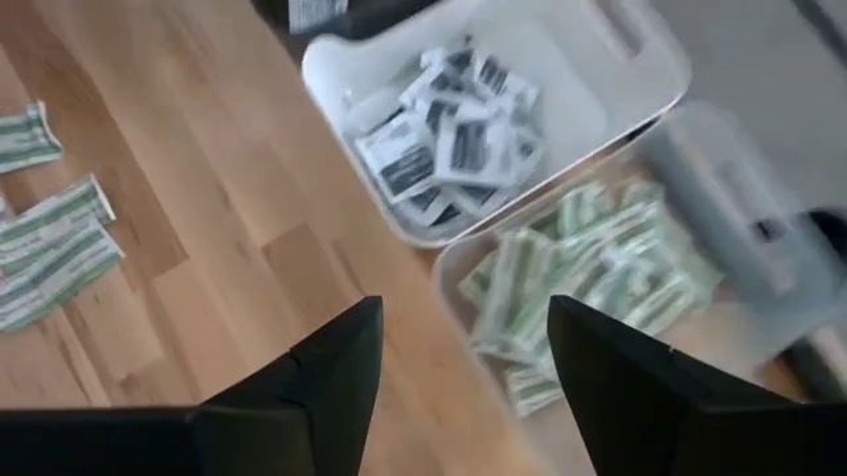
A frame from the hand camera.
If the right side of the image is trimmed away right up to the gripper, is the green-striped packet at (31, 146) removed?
no
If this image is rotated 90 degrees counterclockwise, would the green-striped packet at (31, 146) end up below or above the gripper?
below
